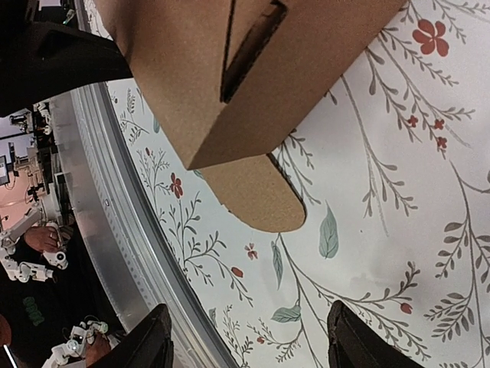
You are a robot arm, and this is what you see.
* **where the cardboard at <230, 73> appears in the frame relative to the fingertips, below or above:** Above.
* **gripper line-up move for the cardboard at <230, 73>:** 0.005 meters to the left and 0.086 meters up.
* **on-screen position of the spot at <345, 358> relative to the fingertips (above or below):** Below.
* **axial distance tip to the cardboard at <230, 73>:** 0.007 meters.
